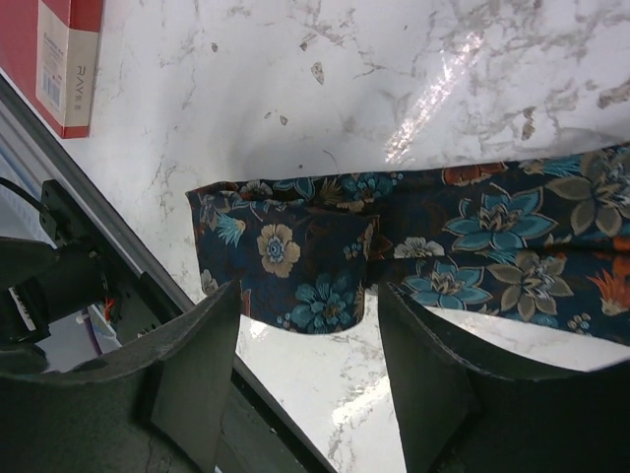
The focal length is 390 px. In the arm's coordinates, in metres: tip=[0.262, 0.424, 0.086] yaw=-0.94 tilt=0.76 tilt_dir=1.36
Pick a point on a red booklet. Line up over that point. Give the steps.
Red booklet: pixel (49, 36)
Going straight down, the gripper lands at: (326, 278)
Gap right in the picture: about -0.260 m
Gap up in the picture: about 0.119 m
Picture right, in the arm's axes = (cos(yaw), sin(yaw)) = (cos(-0.94), sin(-0.94)) = (0.590, -0.808)
Picture up, in the arm's axes = (-sin(yaw), cos(yaw)) = (0.808, 0.590)
Move = gap right * picture right + gap up * picture up = -0.260 * (0.590, -0.808) + 0.119 * (0.808, 0.590) = (-0.057, 0.280) m
Goal = tip + move = (0.262, 0.424) + (-0.057, 0.280) = (0.205, 0.704) m
Length of the move = sqrt((-0.057)^2 + 0.280^2) = 0.286 m
Lined up before the move (within 0.02 m)? 0.286 >= 0.02, so no
